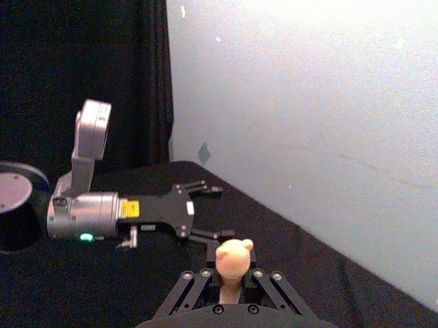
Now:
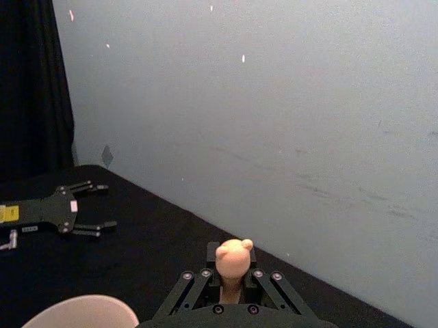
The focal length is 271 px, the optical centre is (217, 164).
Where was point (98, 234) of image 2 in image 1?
[214, 243]
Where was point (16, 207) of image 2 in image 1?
[137, 202]
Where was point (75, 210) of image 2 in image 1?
[192, 212]
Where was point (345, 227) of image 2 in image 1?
out of view
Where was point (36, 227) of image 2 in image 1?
[154, 227]
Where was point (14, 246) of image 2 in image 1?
[134, 245]
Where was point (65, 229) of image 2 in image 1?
[183, 234]
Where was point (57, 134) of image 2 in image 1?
[157, 129]
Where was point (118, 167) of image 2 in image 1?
[215, 166]
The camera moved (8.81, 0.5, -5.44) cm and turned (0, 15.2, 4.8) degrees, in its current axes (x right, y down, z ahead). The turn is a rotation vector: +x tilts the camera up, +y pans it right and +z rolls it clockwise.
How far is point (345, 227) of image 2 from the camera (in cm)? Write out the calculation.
Match in image 1: out of view, so can't triangulate
Depth by eye: about 43.7 cm
